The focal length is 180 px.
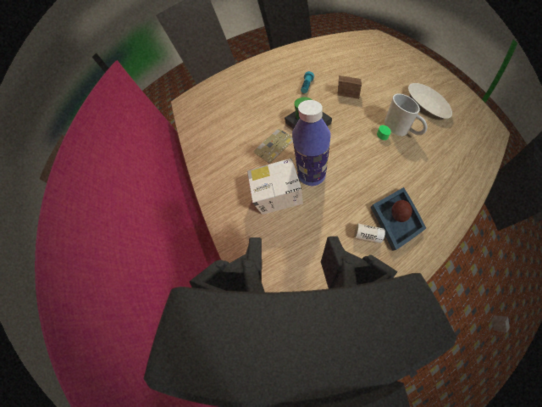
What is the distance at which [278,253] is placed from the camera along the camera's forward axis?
31.6cm

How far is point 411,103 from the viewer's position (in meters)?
0.296

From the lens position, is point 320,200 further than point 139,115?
No

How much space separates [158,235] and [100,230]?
0.129 m

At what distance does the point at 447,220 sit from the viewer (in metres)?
0.258

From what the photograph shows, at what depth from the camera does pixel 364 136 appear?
0.363m

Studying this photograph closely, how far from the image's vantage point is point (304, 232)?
1.048 ft

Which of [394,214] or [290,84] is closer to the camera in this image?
[394,214]

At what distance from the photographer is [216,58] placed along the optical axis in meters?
1.420

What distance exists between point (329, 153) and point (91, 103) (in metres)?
0.514

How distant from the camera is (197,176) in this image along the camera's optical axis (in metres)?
0.413

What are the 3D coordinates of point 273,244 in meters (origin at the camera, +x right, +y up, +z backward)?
(0.004, -0.073, -0.323)

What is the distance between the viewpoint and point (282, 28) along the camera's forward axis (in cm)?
112.4

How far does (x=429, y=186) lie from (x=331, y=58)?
557mm

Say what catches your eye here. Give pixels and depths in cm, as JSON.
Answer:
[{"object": "tray", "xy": [395, 228], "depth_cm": 28.2}, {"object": "bottle", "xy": [311, 143], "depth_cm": 23.4}, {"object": "card", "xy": [273, 145], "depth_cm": 39.8}, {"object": "ball", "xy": [401, 211], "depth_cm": 25.6}, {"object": "battery", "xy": [369, 233], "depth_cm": 27.0}, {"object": "box", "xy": [275, 186], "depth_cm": 28.8}]

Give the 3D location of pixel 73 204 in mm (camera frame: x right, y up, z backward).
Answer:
(-234, -2, -126)

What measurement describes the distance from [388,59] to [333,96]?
0.411m

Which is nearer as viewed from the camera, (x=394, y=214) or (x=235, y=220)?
(x=394, y=214)
